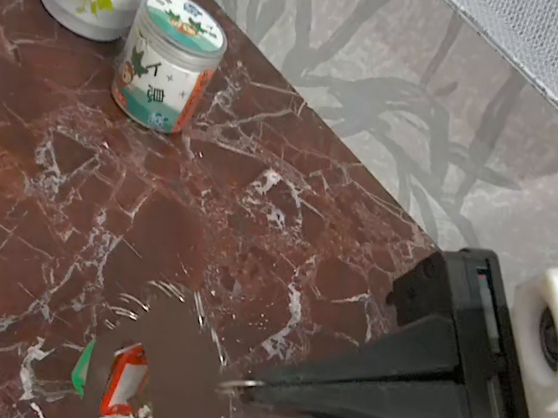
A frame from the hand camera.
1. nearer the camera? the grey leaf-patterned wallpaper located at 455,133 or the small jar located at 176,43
the small jar
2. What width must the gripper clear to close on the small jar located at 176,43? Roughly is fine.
about 8 centimeters
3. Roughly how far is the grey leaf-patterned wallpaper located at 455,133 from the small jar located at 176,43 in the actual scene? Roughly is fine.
about 40 centimeters
